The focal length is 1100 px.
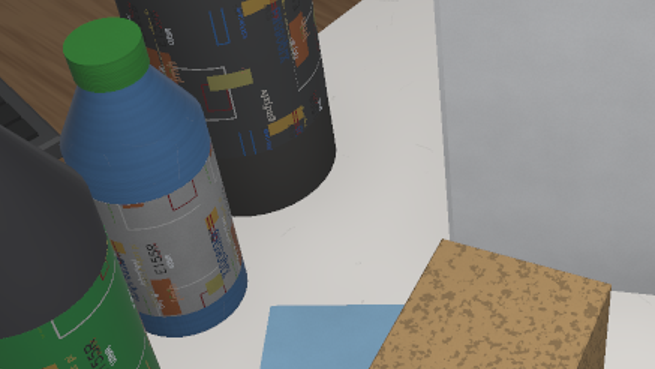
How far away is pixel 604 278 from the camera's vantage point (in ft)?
1.590

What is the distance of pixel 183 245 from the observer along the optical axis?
1.527 feet

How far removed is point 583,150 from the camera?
436mm

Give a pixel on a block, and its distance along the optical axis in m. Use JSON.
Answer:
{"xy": [321, 351], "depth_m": 0.458}

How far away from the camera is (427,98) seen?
0.603m

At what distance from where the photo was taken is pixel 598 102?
41.8cm

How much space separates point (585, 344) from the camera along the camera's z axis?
1.243ft

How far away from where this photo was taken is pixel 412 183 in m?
0.556

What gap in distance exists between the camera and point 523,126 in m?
0.436
